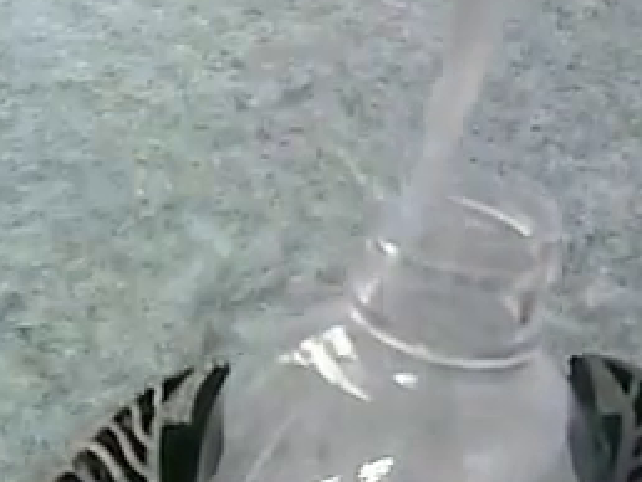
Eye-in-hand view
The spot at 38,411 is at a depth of 27 cm.
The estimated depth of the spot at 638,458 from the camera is 11 cm.
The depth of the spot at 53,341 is 29 cm.
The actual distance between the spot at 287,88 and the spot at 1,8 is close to 10 cm.
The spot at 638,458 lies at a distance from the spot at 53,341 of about 20 cm.
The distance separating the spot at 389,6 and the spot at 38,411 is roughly 18 cm.
